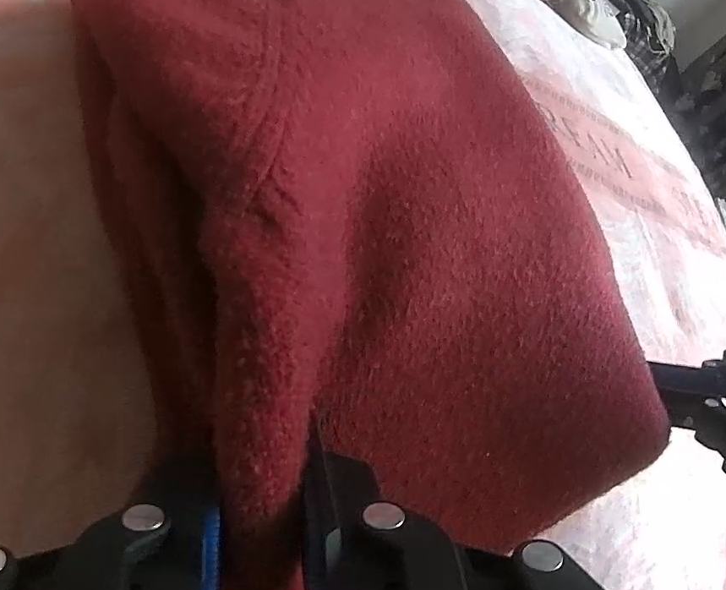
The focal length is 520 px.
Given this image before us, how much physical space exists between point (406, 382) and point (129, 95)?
0.11m

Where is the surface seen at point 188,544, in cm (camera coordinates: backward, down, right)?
(-7.3, 4.0, -2.6)

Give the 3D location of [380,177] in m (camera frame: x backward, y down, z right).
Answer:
(-0.161, -0.036, 0.006)

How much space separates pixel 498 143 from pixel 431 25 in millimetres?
78

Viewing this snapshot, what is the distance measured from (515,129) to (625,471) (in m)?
0.15

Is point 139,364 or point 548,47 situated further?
point 548,47

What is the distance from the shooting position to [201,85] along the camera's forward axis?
125mm

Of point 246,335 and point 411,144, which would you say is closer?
point 246,335

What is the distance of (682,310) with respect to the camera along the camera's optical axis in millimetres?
432

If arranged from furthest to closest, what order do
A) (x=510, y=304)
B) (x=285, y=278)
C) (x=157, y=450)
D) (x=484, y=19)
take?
(x=484, y=19), (x=510, y=304), (x=157, y=450), (x=285, y=278)

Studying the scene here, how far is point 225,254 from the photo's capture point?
0.11 m

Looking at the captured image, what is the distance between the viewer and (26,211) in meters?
0.14

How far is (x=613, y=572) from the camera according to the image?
0.23 metres

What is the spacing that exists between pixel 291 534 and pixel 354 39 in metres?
0.17

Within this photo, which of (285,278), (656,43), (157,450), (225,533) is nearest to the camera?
(225,533)

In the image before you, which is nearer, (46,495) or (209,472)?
(209,472)

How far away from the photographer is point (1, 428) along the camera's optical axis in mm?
115

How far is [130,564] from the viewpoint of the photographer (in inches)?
2.46

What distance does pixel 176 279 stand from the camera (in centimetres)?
13.1

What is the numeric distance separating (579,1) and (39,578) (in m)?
0.92

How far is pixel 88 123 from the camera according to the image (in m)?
0.17

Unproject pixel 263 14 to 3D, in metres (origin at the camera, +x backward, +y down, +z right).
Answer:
(-0.157, -0.096, -0.030)

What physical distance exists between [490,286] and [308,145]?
0.07 meters
